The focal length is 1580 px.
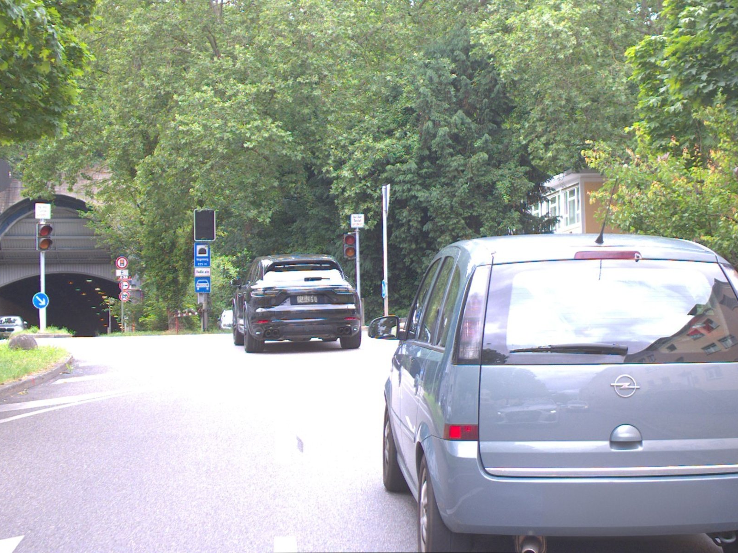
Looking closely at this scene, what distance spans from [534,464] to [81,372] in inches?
657

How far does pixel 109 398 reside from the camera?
679 inches

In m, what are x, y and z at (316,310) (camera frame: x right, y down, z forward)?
(-0.85, 0.56, 25.81)

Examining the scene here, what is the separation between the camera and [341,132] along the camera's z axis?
165ft

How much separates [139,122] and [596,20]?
1823 cm

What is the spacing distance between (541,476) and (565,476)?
0.31 feet

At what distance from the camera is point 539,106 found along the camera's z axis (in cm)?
4853

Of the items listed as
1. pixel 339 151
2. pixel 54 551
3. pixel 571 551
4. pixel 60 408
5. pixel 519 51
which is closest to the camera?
pixel 571 551

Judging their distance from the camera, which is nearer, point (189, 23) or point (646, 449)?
point (646, 449)

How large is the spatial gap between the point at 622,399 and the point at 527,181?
4128 centimetres

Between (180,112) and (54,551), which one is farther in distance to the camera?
(180,112)

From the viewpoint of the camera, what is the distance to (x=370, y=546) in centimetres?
826

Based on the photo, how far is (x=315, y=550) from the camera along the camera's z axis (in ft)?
26.8

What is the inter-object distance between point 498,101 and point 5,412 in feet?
112

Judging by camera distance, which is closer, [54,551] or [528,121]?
[54,551]

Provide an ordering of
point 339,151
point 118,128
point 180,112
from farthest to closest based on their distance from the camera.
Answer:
point 118,128
point 180,112
point 339,151

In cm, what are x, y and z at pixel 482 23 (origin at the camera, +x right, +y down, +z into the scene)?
(366, -811, 5080)

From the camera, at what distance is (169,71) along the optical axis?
2041 inches

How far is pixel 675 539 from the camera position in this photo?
623 cm

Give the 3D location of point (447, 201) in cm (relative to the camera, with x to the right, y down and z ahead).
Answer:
(233, -223, 4709)

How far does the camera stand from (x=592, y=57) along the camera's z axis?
51.1m

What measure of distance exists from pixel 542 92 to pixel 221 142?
1009cm

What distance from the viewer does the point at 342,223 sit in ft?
169
